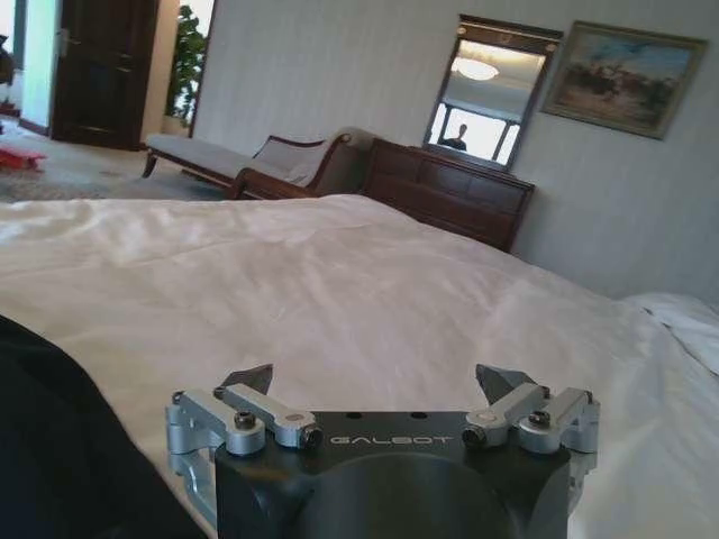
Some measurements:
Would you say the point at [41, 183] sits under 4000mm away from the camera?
Yes
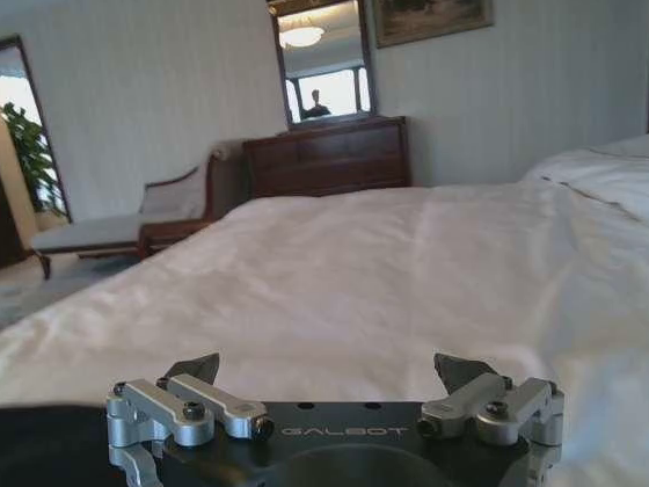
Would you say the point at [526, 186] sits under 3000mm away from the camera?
Yes
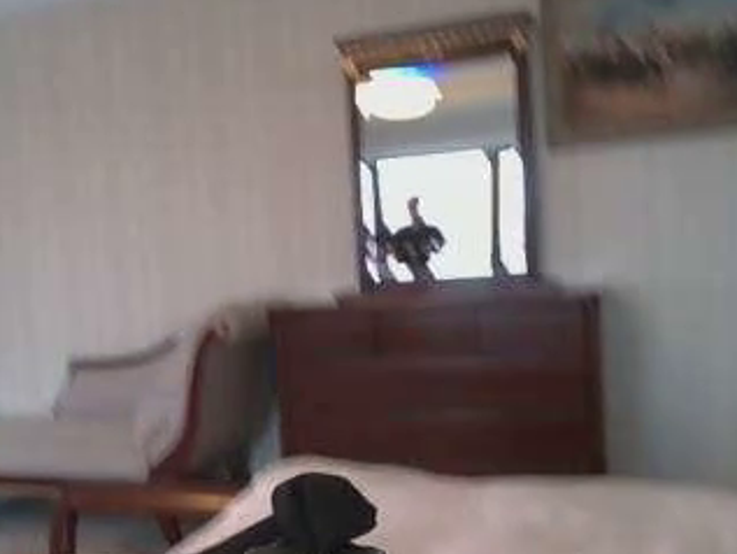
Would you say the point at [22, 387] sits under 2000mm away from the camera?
No
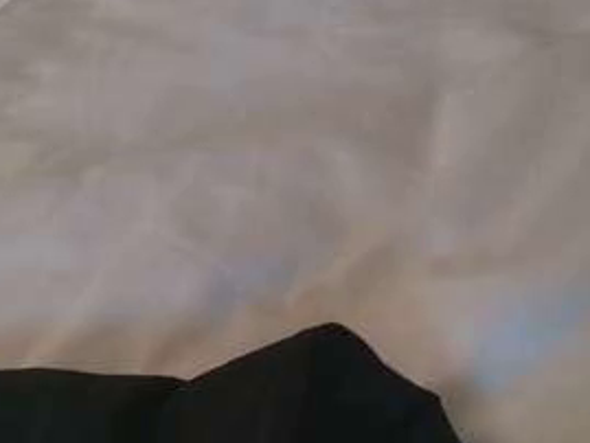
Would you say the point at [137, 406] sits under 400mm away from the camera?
Yes
